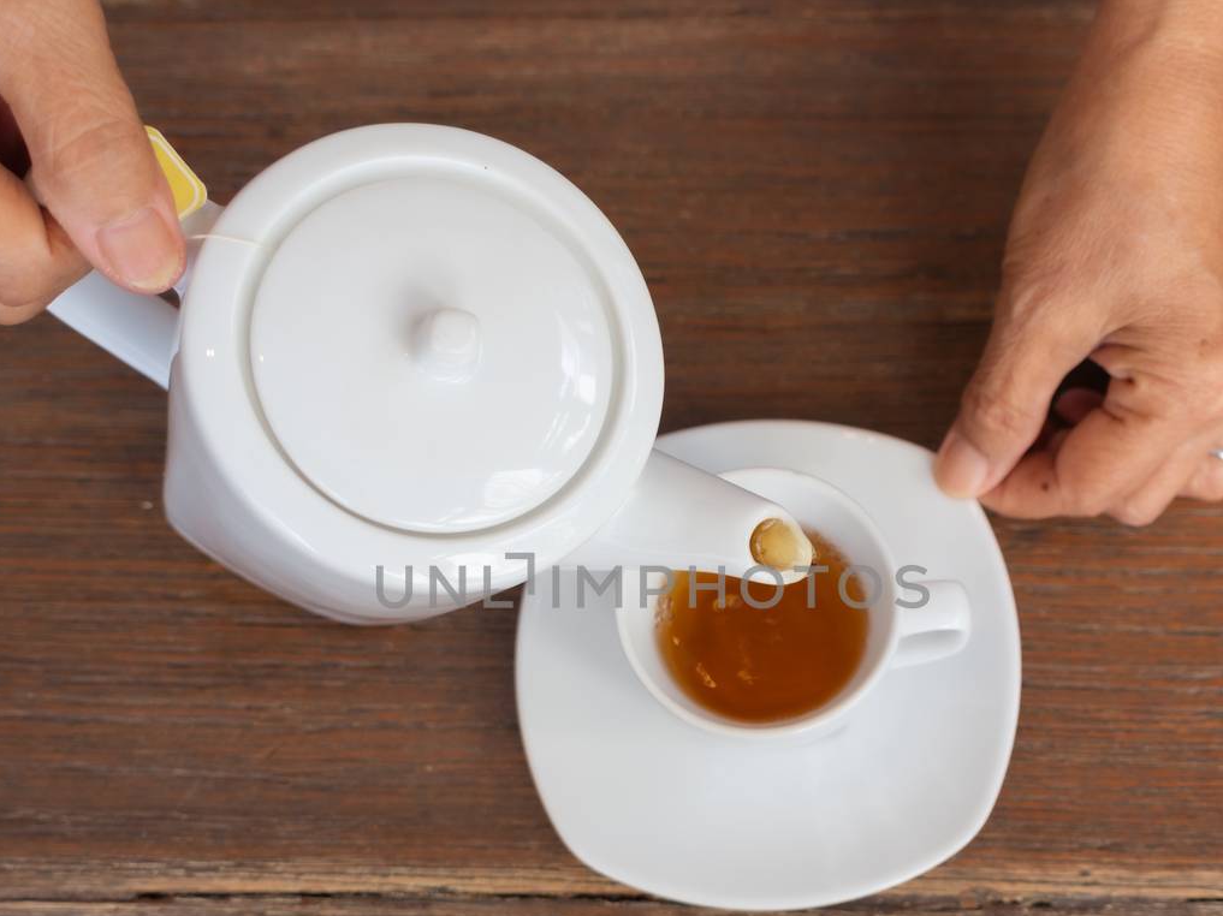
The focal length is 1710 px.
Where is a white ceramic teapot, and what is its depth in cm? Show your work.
Location: (416, 385)
Endpoints: (81, 280), (791, 523)
Span in the image = √((791 − 81)² + (523 − 280)²) = 750 px
Real span ≈ 16.6 cm
Depth = focal length × real span ÷ span in the image = 1710 × 16.6 ÷ 750 = 37.8 cm
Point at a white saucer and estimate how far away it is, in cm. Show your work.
Location: (778, 786)
Endpoints: (567, 844), (1009, 587)
Span in the image = √((1009 − 567)² + (844 − 587)²) = 511 px
Real span ≈ 14.5 cm
Depth = focal length × real span ÷ span in the image = 1710 × 14.5 ÷ 511 = 48.5 cm
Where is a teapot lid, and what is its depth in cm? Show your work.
Location: (439, 337)
Endpoints: (324, 494), (562, 179)
Span in the image = √((562 − 324)² + (494 − 179)²) = 395 px
Real span ≈ 8.7 cm
Depth = focal length × real span ÷ span in the image = 1710 × 8.7 ÷ 395 = 37.7 cm
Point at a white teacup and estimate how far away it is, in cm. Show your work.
Location: (894, 610)
Endpoints: (631, 660), (959, 583)
Span in the image = √((959 − 631)² + (660 − 583)²) = 337 px
Real span ≈ 9.1 cm
Depth = focal length × real span ÷ span in the image = 1710 × 9.1 ÷ 337 = 46.2 cm
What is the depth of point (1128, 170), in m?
0.481
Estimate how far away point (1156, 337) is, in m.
0.484
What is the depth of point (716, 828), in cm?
47.9
